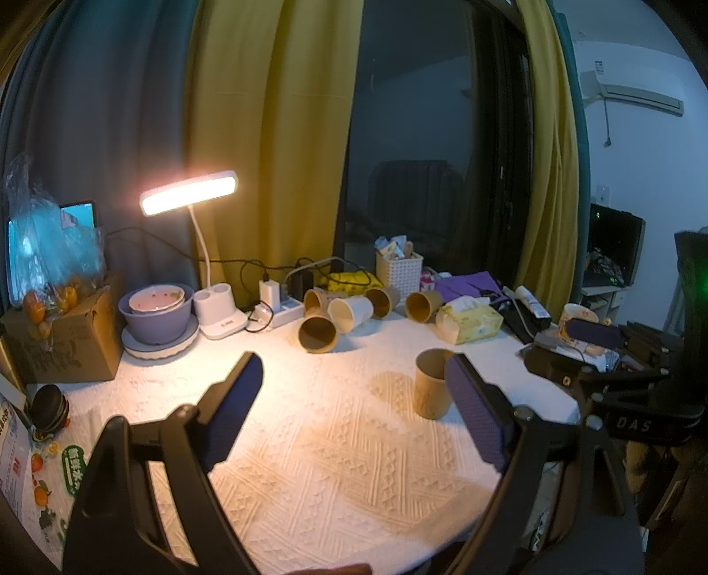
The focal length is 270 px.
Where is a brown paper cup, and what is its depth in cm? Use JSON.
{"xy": [421, 304], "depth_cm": 59.3}
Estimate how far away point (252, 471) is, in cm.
23.5
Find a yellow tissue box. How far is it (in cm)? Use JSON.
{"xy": [473, 324], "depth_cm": 49.1}
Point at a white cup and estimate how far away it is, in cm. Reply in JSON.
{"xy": [350, 312], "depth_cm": 51.4}
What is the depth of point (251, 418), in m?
0.314
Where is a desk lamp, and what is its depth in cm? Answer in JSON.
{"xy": [220, 316], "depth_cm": 51.4}
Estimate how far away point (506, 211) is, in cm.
102.4
